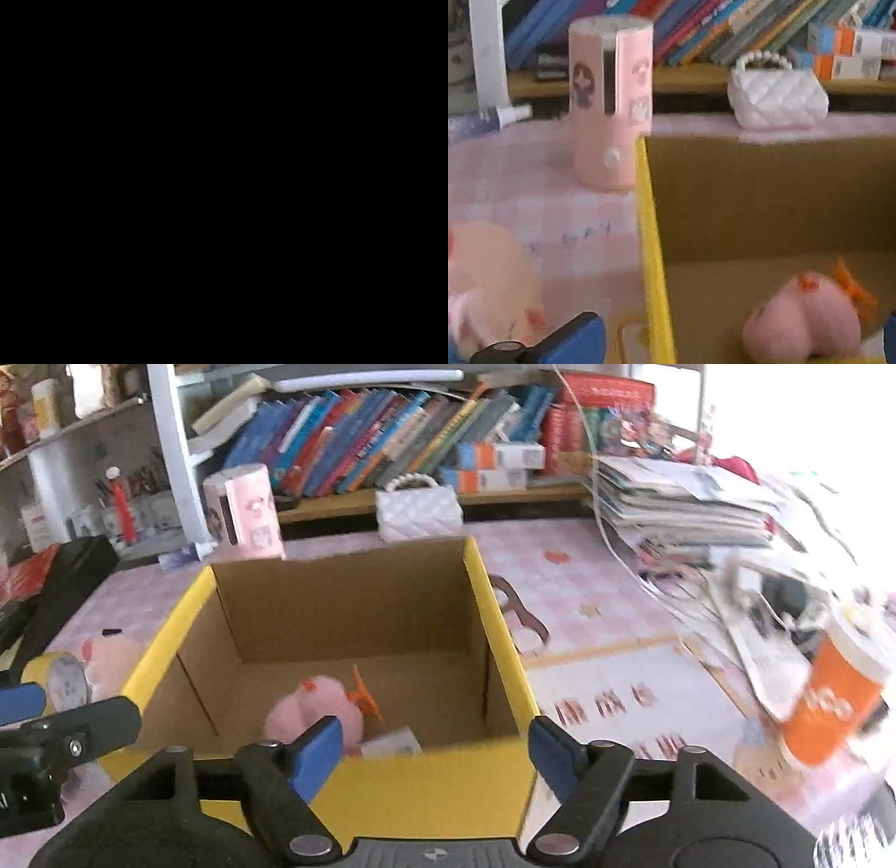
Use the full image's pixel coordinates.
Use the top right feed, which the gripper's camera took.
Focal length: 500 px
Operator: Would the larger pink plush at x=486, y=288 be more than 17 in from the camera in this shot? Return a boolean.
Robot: False
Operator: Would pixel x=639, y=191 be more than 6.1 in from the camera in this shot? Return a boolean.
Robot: True
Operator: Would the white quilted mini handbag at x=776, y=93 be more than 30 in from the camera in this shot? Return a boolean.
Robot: False
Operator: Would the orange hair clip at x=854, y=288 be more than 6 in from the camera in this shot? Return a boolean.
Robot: True
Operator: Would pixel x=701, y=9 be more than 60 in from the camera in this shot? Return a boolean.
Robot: False
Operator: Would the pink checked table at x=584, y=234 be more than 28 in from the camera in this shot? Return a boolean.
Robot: False
